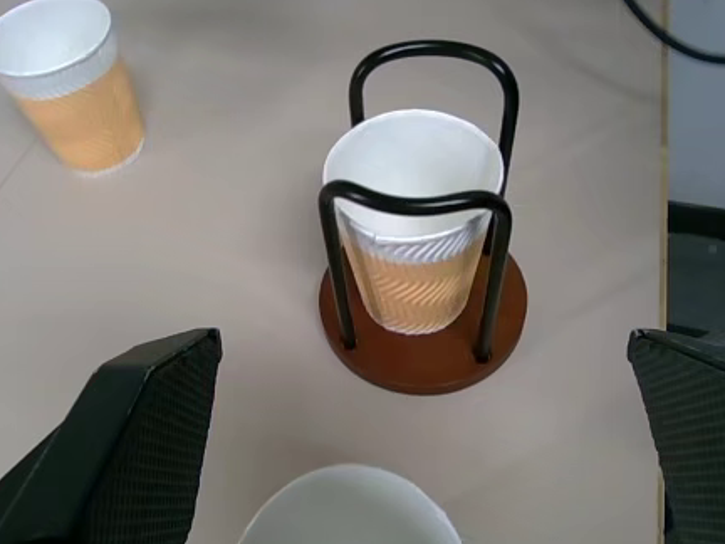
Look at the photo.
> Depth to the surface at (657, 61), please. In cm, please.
42.6cm
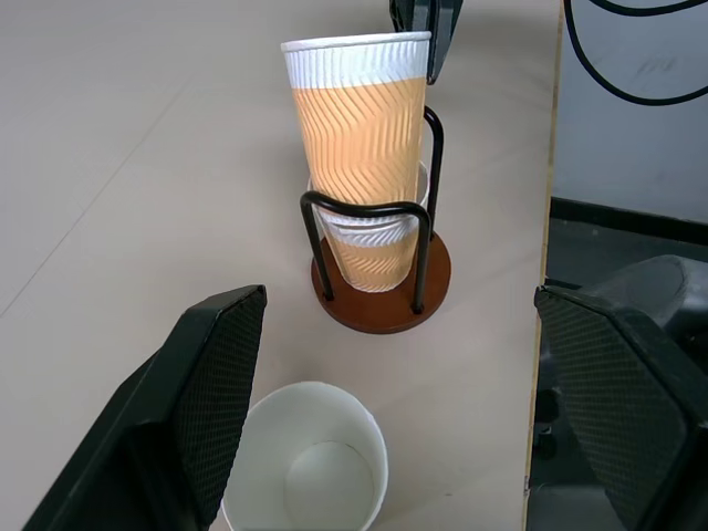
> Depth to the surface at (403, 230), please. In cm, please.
24.3cm
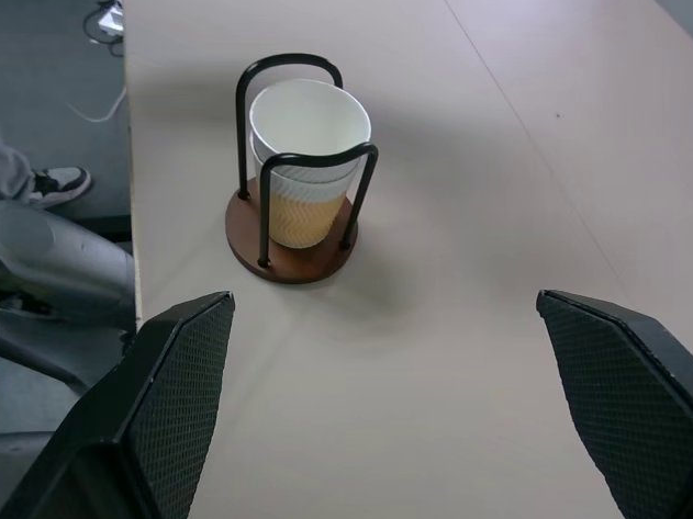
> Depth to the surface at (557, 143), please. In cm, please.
47.3cm
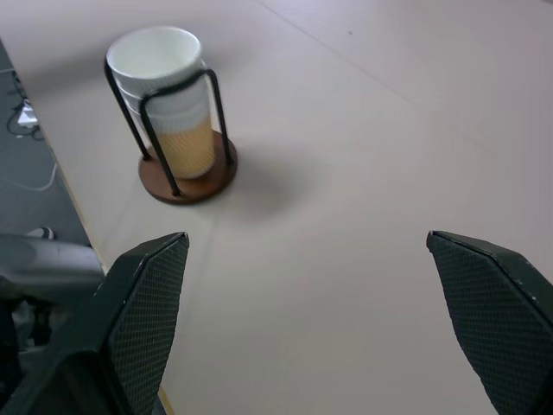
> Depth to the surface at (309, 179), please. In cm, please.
36.0cm
